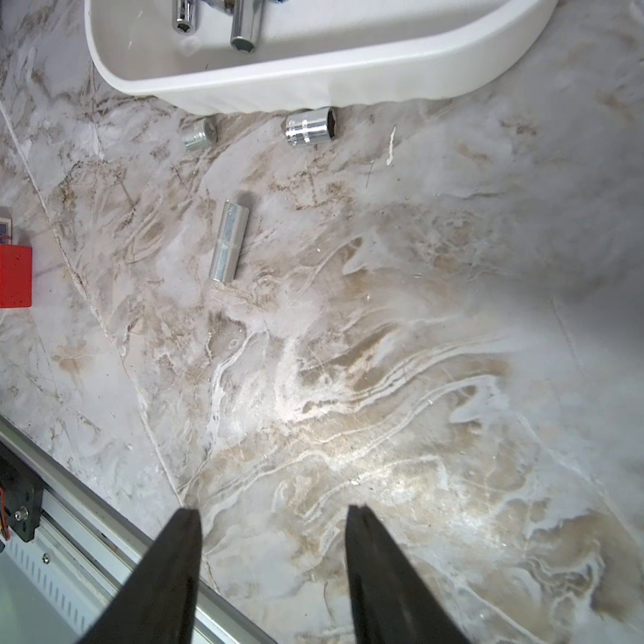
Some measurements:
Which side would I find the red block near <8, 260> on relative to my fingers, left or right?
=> left
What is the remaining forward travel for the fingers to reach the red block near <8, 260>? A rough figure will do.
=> 28 cm.
